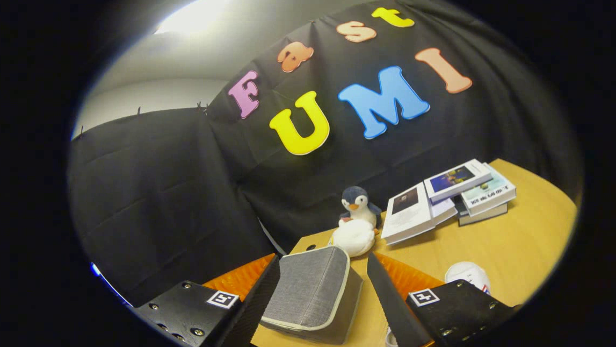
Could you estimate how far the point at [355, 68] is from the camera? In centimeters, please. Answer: About 69.8 cm
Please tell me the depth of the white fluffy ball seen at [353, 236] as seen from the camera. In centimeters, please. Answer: About 51.3 cm
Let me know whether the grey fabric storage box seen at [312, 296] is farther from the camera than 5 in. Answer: Yes
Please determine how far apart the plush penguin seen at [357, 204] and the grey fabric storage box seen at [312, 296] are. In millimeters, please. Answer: About 431 mm
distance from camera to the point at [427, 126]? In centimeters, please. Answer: About 62.2 cm
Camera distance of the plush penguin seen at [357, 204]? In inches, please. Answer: About 24.0 in
